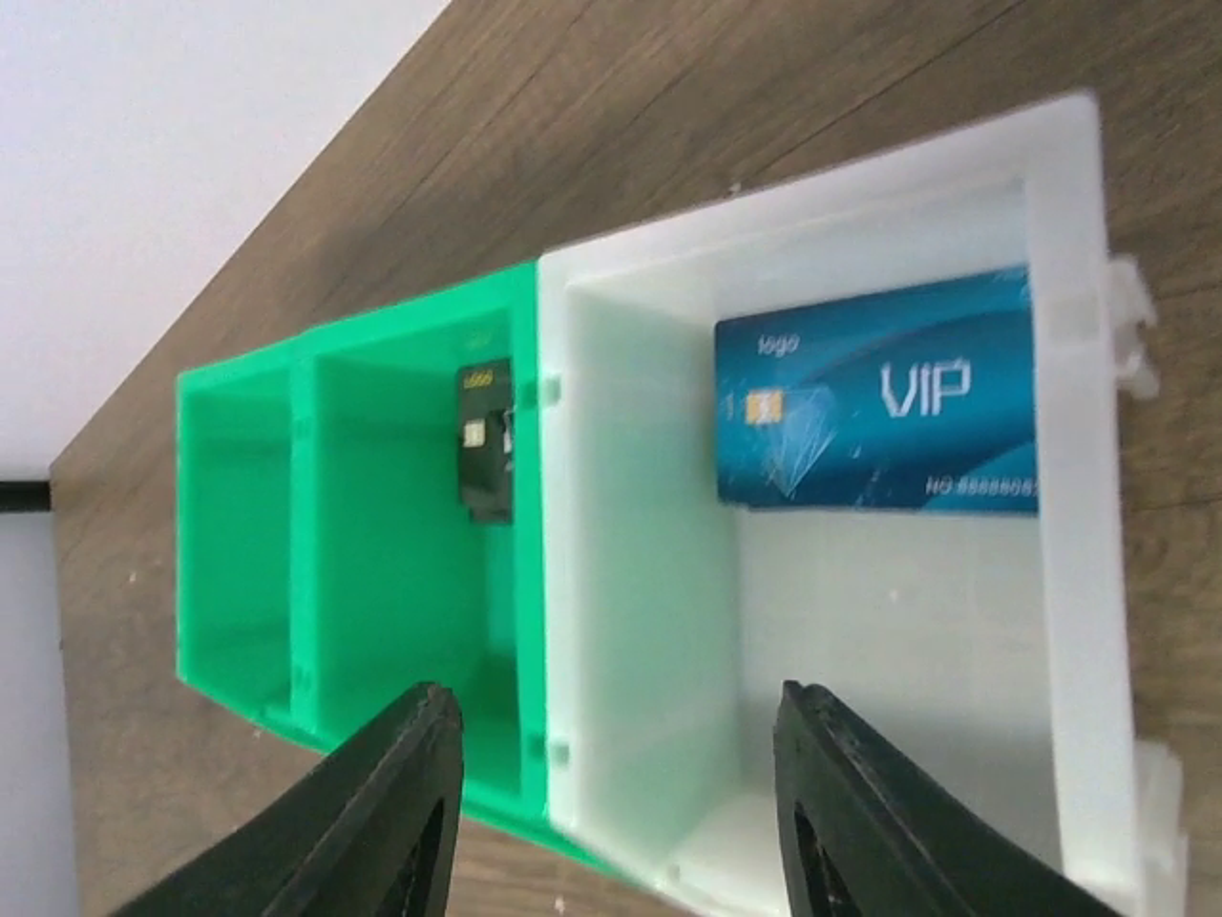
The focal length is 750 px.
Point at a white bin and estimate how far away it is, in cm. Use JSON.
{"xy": [969, 631], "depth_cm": 19.3}
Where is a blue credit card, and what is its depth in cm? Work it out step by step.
Pixel: (888, 400)
Edge pixels: (872, 295), (878, 507)
Size in pixels = √((878 − 872)² + (507 − 295)²) = 212 px
Real size ≈ 5.4 cm
Distance from the camera = focal length × real size ÷ size in pixels = 750 × 5.4 ÷ 212 = 19.1 cm
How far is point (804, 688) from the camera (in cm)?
9.1
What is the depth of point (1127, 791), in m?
0.109
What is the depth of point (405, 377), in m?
0.286
